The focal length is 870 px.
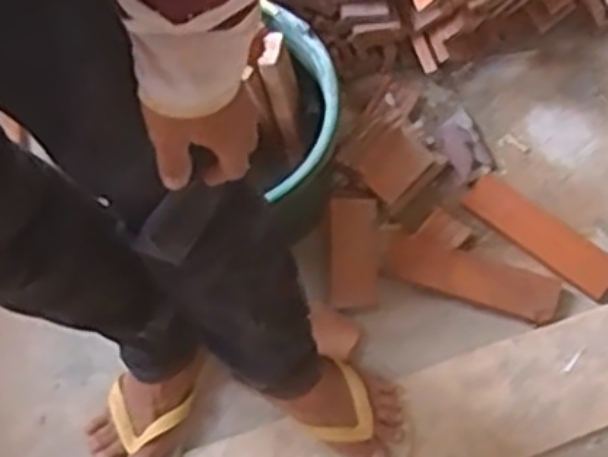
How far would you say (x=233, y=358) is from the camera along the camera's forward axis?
0.969 meters

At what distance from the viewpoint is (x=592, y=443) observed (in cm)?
102.6

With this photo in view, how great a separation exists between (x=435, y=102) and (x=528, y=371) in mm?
430

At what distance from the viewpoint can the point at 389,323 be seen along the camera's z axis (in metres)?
1.125

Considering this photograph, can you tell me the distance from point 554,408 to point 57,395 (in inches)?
24.99

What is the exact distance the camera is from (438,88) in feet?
4.210

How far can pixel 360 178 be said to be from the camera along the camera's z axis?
4.006 ft

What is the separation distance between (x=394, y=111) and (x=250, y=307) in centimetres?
41.4

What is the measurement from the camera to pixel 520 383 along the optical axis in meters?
1.074

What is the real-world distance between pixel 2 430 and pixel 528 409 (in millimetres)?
659

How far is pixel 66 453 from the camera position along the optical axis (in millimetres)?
1167

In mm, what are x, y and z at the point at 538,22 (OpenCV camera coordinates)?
(340, -300, 1247)

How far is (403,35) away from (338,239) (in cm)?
30.5

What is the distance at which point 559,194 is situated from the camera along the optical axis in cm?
117.1

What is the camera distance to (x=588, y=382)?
1.052m

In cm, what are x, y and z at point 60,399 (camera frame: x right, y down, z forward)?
(-30.3, 22.0, 118.6)

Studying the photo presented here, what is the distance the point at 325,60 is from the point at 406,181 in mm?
222

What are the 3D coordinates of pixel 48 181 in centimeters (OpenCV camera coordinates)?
(-23.4, -4.3, 89.3)
